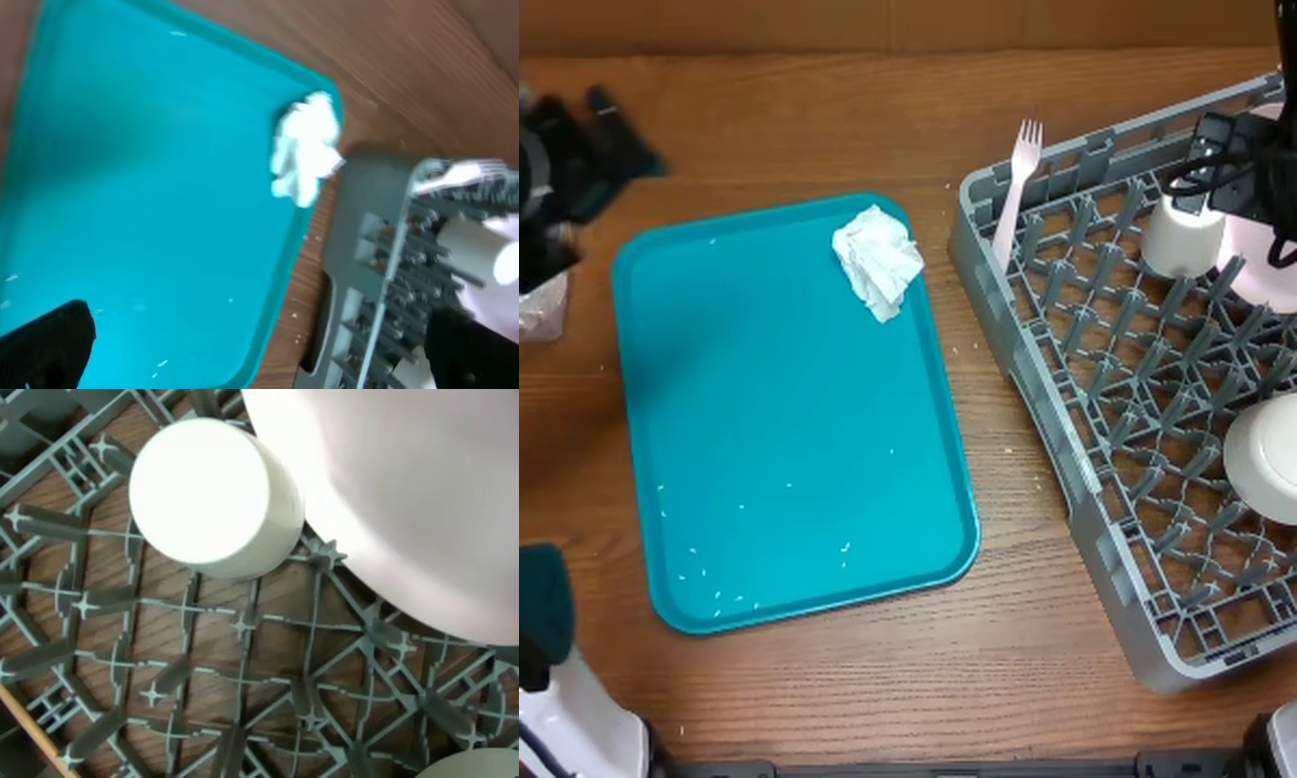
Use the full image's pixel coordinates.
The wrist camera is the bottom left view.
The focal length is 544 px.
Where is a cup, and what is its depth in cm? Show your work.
Position in the image: (205, 494)
Endpoints: (180, 562), (252, 436)
Size in the image = √((252 - 180)² + (562 - 436)²) = 145 px
Real size ≈ 5.5 cm
Depth = focal length · real size / size in the image = 544 · 5.5 / 145 = 20.6 cm
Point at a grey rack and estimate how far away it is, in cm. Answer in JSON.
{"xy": [273, 688], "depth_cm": 34.2}
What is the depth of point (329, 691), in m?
0.337
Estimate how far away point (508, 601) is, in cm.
21.6
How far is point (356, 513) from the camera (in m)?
0.273
